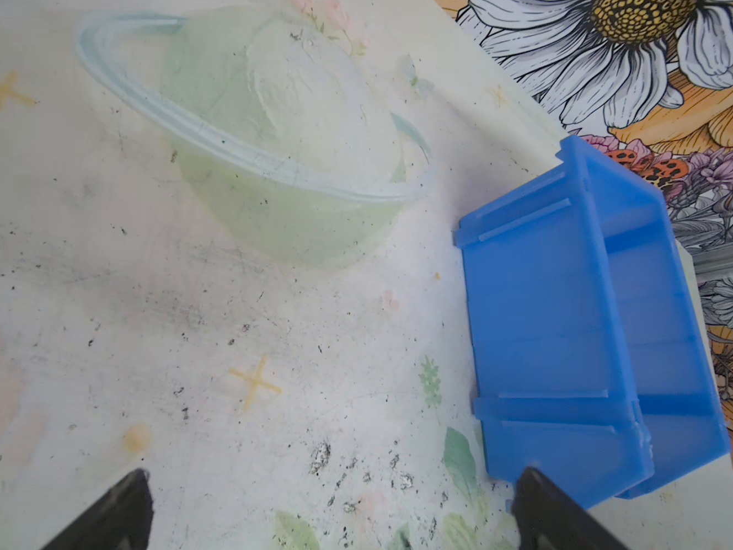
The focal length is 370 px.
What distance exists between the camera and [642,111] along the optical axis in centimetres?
54.7

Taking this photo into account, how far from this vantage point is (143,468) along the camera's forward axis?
0.169 metres

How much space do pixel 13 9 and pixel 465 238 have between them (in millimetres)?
331

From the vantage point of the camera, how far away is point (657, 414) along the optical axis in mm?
330

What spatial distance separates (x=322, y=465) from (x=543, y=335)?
0.578 ft

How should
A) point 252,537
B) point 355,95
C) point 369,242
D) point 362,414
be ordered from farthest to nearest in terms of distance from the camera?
point 355,95 > point 369,242 > point 362,414 > point 252,537

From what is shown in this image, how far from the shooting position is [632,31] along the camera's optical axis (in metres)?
0.461

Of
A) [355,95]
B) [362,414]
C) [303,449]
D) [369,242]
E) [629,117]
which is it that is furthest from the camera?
[629,117]

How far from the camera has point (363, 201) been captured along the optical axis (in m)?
0.298

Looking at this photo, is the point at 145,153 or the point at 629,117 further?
the point at 629,117

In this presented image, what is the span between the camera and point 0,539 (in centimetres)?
13.5

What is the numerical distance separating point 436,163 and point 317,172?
0.140m

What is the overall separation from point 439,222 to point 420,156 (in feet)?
0.200

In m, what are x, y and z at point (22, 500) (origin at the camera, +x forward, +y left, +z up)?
(0.141, 0.144, -0.088)

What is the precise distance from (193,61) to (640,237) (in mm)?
395

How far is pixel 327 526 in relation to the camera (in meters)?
0.215

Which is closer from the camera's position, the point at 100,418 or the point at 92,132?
the point at 100,418

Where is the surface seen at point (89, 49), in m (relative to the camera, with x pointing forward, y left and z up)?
(0.204, 0.160, 0.121)

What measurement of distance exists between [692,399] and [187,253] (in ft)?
1.284

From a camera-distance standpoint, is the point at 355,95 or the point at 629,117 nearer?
the point at 355,95

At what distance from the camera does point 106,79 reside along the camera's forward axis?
20.5 centimetres

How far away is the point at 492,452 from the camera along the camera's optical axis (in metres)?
0.299

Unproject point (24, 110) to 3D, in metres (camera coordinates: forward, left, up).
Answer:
(0.177, 0.175, 0.078)
